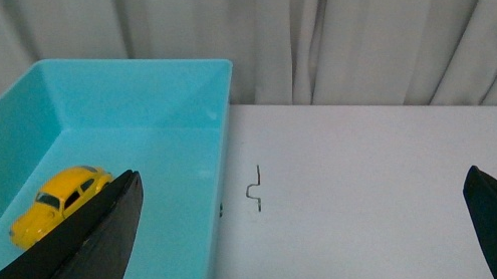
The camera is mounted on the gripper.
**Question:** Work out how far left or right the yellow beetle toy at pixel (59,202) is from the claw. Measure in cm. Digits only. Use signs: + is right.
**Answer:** -19.0

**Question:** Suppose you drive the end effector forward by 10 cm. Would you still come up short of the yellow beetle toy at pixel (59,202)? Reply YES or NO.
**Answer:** YES

